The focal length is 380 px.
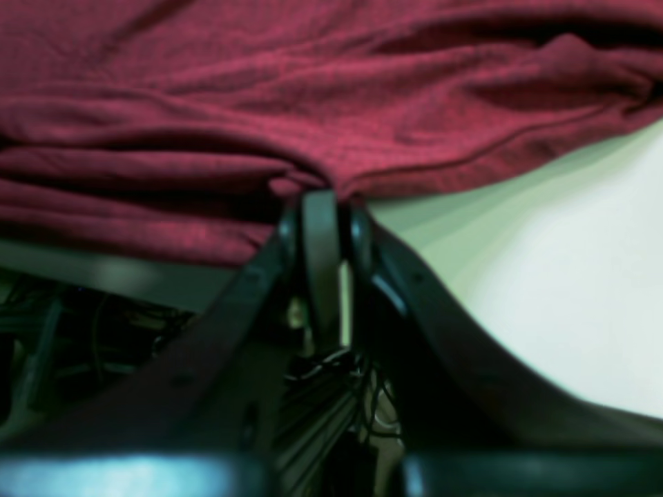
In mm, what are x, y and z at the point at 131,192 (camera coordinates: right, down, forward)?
(-76, -21, 145)

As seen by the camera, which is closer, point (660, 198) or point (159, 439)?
point (159, 439)

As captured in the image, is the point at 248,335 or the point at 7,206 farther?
the point at 7,206

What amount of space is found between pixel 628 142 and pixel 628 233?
0.129 ft

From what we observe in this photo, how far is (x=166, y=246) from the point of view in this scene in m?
0.138

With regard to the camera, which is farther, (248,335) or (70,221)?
(70,221)

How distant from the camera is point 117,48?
0.158 m

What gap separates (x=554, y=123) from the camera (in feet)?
0.461

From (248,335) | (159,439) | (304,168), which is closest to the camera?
(159,439)

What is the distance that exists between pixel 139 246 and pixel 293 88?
8.2 cm

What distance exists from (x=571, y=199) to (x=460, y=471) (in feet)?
0.511

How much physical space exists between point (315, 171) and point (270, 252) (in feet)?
0.160

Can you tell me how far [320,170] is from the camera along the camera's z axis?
0.130 metres

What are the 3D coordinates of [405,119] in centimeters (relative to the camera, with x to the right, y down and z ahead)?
(2.8, -4.9, 14.2)

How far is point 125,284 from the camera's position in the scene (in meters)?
0.150

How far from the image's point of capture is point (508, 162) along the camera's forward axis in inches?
5.52

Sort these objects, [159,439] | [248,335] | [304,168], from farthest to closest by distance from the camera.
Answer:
[304,168], [248,335], [159,439]

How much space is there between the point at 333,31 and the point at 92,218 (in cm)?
11.8

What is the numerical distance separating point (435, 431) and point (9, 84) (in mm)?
204

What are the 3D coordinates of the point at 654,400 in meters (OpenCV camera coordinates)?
(0.125, 0.059, 0.142)

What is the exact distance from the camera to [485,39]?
145 millimetres

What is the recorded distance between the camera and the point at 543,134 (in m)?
0.139

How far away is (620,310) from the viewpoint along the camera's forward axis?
0.149 m
